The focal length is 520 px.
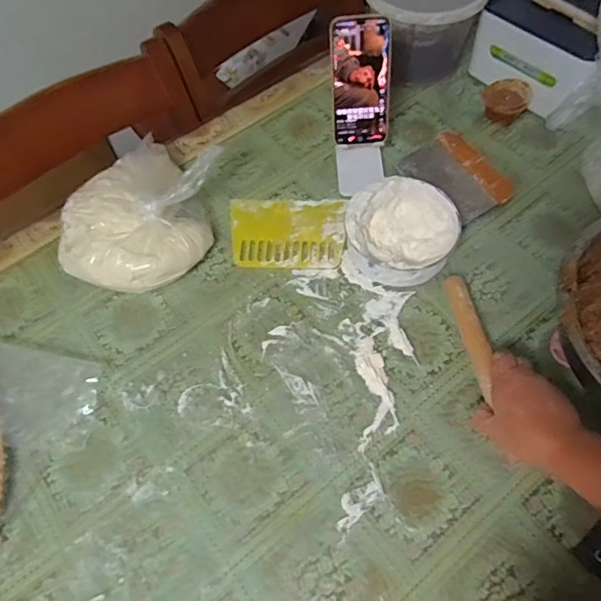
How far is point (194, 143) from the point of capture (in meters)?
0.817

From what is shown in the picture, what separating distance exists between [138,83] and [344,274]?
478 mm

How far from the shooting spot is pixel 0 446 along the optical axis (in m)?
0.572

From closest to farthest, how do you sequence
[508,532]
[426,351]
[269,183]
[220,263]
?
[508,532] → [426,351] → [220,263] → [269,183]

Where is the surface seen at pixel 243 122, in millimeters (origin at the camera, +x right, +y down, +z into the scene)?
(-90, -280, 813)

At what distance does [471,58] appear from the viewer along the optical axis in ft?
2.680

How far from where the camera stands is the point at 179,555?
52.5 cm

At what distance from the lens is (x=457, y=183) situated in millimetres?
736

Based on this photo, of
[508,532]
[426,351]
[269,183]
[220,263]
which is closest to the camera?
[508,532]

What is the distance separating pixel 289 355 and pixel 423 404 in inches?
6.52

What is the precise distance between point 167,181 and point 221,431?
360 mm

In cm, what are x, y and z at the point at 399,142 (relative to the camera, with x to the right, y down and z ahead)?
(15.3, -24.3, 79.3)

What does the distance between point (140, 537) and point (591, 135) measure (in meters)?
0.828

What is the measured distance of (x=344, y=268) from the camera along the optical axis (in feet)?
2.221

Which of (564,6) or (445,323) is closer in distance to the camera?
(445,323)

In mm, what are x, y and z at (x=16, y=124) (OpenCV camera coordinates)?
(-441, -273, 799)

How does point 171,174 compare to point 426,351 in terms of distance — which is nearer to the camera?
point 426,351

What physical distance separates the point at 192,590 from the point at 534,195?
641 millimetres

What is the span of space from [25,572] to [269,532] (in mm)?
251

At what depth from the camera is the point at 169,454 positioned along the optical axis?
0.574 meters

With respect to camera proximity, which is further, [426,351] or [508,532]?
[426,351]

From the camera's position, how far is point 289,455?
56.9 cm

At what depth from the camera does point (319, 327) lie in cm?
63.8
